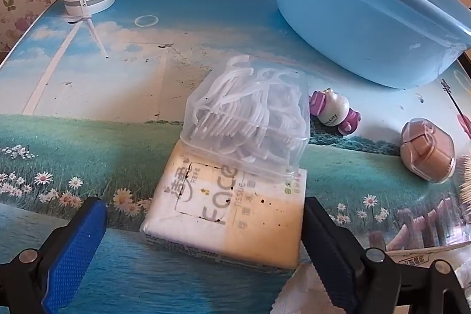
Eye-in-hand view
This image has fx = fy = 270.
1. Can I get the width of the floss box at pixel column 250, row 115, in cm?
5.7
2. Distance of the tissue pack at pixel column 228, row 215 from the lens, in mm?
101
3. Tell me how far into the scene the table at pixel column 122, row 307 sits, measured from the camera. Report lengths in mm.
94
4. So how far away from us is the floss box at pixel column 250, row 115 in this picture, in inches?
4.5
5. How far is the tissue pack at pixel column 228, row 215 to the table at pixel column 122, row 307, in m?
0.063
